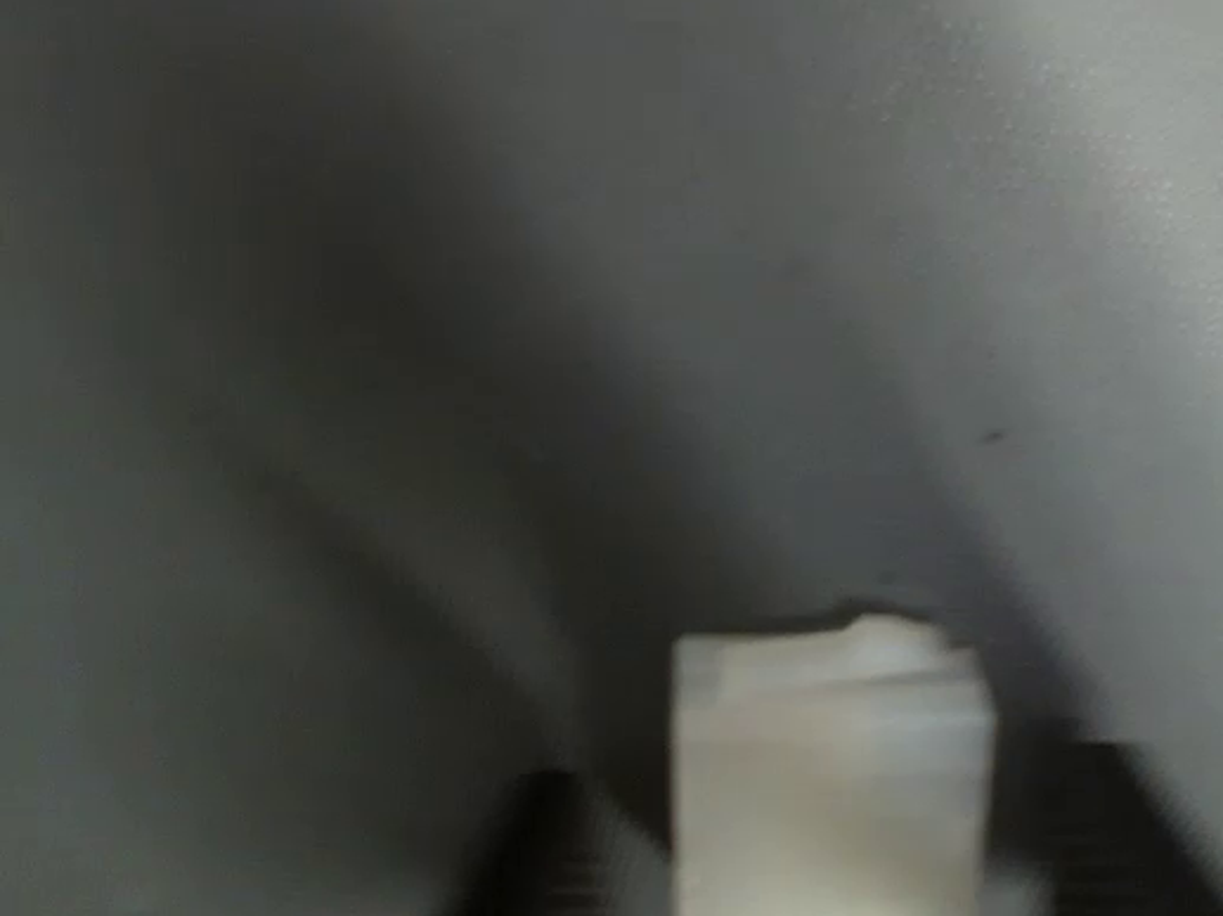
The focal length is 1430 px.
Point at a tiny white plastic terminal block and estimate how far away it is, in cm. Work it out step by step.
Pixel: (829, 798)
Edge pixels: (670, 794), (992, 794)
Apparent size = 992 − 670 = 322 px
Real size ≈ 2.5 cm
Depth = focal length × real size ÷ apparent size = 1430 × 2.5 ÷ 322 = 11.1 cm
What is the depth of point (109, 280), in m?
0.102
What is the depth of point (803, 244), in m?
0.102
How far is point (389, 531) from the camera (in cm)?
11.1
